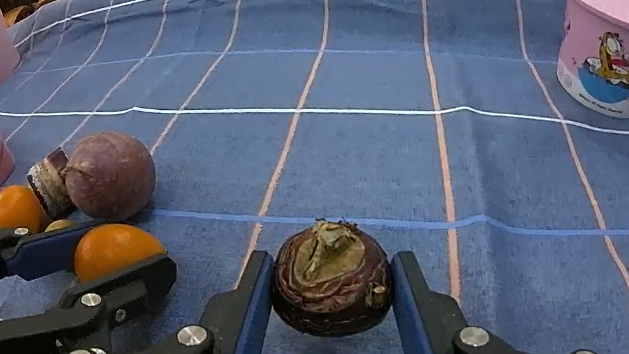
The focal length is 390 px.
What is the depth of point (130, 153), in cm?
17.4
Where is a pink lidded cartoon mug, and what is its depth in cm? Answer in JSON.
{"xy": [617, 46], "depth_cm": 19.9}
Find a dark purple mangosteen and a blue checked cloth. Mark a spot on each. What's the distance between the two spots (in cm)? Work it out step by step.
Dark purple mangosteen: at (332, 282), depth ~ 10.5 cm
Blue checked cloth: at (387, 137), depth ~ 22.4 cm
Offset across the image ~ 5.8 cm
Depth offset = 22.4 - 10.5 = 11.9 cm
Distance = sqrt(offset across the image**2 + depth offset**2) = sqrt(5.8**2 + 11.9**2) = 13.2 cm
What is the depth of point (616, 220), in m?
0.164
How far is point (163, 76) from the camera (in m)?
0.311
